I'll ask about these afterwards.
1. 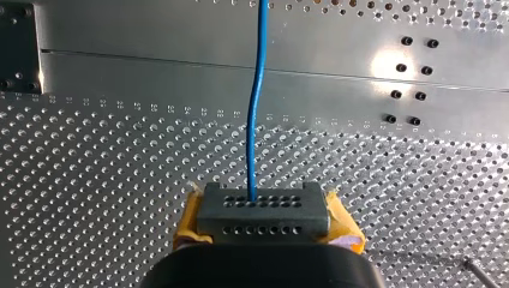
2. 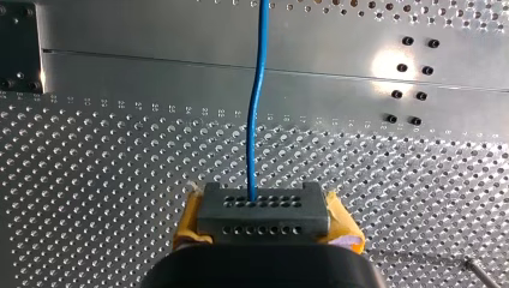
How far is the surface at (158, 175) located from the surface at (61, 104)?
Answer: 14.1 cm
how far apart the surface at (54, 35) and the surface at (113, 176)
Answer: 17.8 cm
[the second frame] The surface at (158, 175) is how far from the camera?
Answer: 46.3 cm
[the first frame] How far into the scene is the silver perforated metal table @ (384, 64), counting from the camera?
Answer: 42.1 cm
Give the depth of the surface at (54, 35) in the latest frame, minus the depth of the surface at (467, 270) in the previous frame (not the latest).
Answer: -9.7 cm
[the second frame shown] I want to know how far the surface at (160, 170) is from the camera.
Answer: 46.1 cm
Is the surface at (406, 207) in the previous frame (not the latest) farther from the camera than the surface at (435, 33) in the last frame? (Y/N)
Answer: Y
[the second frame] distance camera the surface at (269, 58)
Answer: 41.9 cm
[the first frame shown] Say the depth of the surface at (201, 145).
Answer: 45.3 cm
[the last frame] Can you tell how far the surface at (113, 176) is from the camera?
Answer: 46.4 cm
